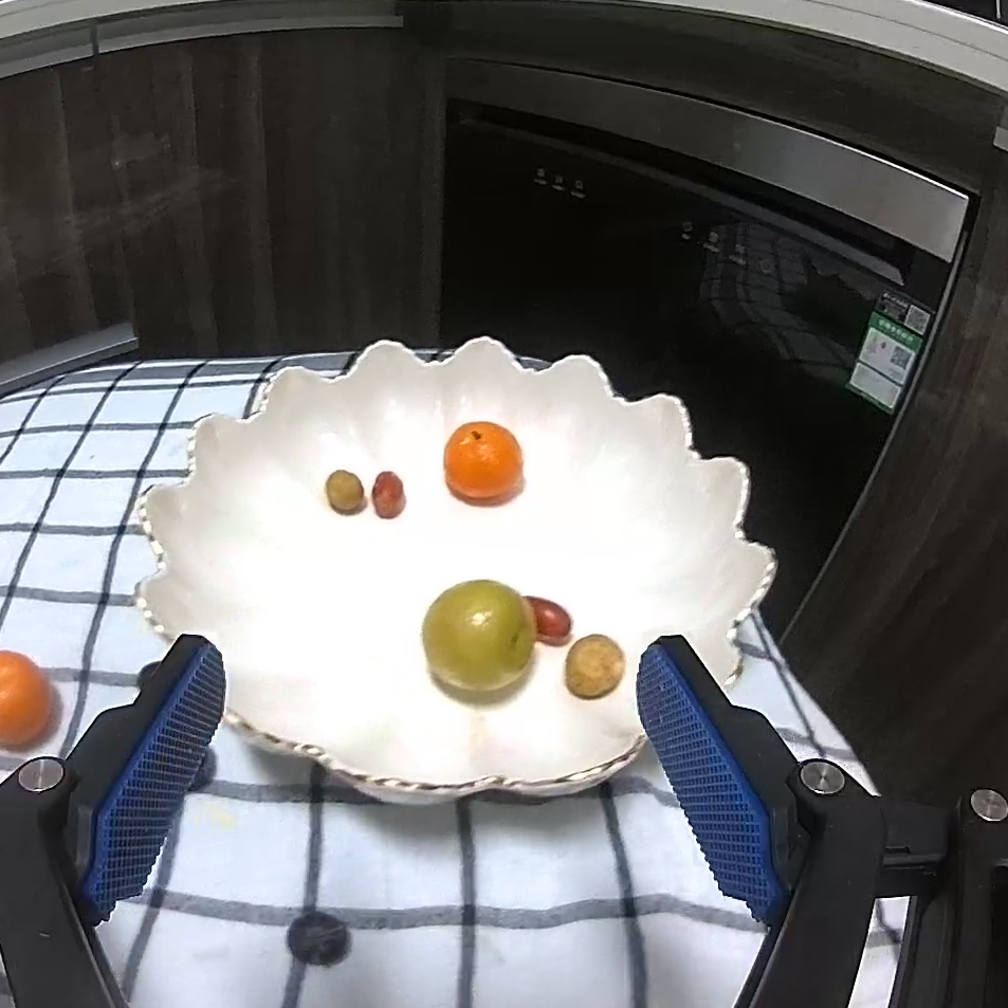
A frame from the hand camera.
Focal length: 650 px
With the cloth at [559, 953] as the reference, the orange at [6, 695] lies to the left in the picture.
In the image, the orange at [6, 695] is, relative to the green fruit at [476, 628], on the left.
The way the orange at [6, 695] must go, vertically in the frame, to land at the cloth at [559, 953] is down.
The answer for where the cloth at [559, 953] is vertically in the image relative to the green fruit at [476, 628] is down.
